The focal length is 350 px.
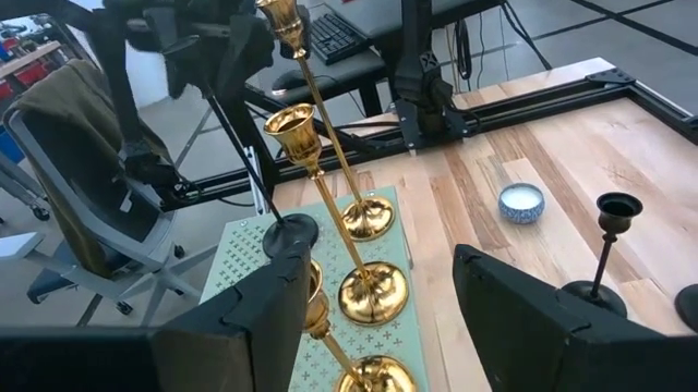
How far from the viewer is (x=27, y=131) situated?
99.8 cm

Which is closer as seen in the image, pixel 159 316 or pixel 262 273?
pixel 262 273

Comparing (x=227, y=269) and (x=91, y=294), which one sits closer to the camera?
(x=227, y=269)

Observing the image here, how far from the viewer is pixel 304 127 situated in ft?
0.670

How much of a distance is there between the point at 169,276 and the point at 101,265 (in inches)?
17.65

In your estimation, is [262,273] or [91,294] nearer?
[262,273]

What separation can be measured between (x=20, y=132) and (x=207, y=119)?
264.2cm

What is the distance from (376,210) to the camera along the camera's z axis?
1.286ft

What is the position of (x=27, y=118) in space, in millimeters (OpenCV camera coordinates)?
(-911, -225, 987)

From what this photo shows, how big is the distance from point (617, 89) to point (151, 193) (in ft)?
5.004

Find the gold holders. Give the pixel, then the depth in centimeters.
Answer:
[360, 289], 32.0 centimeters

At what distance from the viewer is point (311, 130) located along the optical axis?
210mm

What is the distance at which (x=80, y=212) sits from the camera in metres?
1.130

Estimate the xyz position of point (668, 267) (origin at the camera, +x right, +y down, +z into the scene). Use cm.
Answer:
(37.8, 8.3, 41.6)

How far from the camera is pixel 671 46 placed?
2.192 m

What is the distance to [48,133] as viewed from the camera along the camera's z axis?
104.1cm

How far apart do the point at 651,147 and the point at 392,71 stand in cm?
64.2

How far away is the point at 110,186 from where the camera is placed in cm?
125.8
